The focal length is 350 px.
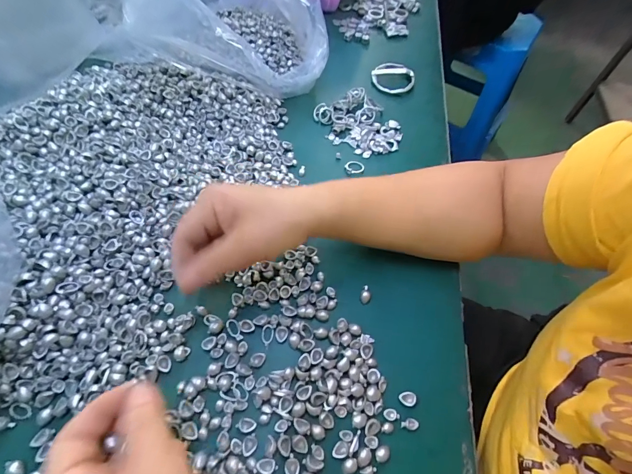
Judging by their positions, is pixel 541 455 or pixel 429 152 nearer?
pixel 541 455

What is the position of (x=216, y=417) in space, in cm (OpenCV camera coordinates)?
(-7.3, 13.2, 25.6)

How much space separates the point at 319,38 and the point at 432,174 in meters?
0.26

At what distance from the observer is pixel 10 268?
274 millimetres

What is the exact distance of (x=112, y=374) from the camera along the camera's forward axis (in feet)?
0.86

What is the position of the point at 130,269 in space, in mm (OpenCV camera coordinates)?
(-162, 29, 307)

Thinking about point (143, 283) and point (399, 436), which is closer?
point (399, 436)

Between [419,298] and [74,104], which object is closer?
[419,298]

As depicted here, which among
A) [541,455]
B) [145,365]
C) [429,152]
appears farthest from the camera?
[429,152]

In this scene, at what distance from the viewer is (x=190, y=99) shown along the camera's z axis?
0.42m

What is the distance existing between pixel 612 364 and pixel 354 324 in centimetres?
17.1

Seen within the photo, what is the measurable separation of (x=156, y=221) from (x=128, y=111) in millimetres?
146

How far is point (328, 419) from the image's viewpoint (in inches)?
10.20

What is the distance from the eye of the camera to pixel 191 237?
0.25 metres

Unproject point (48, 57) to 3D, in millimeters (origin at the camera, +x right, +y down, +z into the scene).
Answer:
(-379, -255, 495)

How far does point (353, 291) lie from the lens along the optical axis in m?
0.32

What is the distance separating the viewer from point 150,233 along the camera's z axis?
0.33m

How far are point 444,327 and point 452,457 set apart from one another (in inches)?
3.85

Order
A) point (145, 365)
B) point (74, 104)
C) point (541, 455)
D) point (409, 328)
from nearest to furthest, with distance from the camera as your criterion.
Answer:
point (541, 455), point (145, 365), point (409, 328), point (74, 104)

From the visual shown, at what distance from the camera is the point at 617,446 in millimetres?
182

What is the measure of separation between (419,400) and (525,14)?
1.04m

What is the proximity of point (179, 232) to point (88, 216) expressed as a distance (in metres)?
0.13

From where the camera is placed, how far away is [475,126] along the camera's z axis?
3.751 feet
